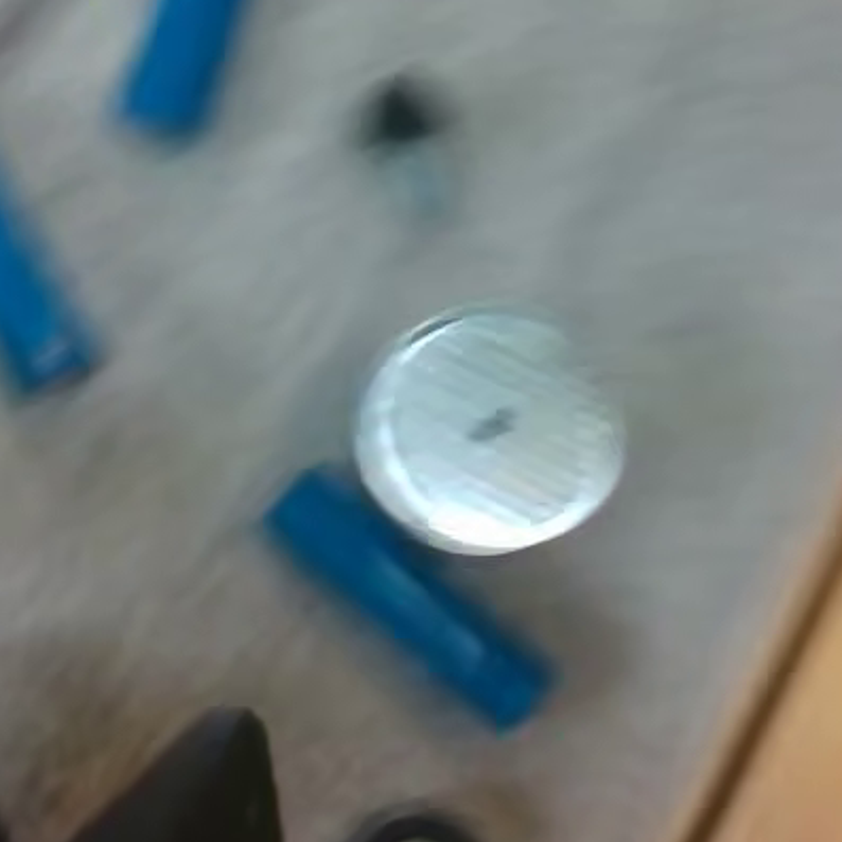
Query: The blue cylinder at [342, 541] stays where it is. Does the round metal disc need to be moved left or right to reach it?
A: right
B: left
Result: B
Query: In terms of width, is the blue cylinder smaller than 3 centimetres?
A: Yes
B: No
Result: A
